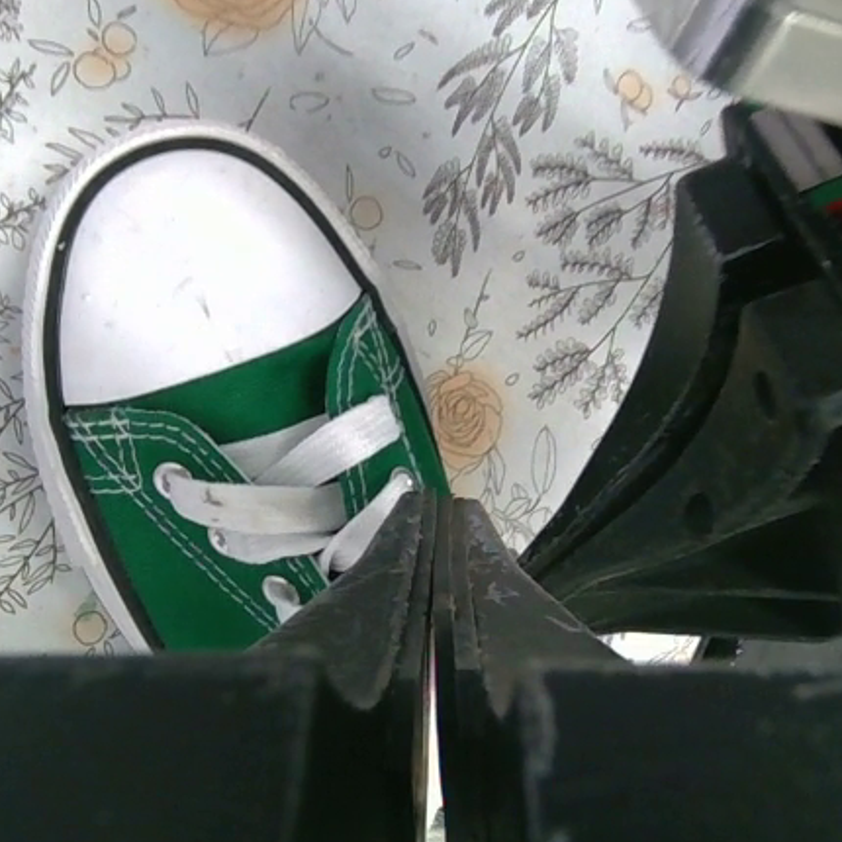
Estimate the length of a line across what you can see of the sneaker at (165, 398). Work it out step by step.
True size ≈ 8.5 cm
Opposite edges: (36, 450), (385, 312)
Size in the image = √((385 - 36)² + (450 - 312)²) = 375 px
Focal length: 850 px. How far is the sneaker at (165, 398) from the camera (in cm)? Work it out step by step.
Depth = focal length · true size / size in the image = 850 · 8.5 / 375 = 19.3 cm
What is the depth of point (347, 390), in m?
0.187
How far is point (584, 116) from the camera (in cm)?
26.4
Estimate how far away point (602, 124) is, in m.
0.267
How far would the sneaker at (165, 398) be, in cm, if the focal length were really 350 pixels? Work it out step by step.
Depth = focal length · true size / size in the image = 350 · 8.5 / 375 = 7.9 cm
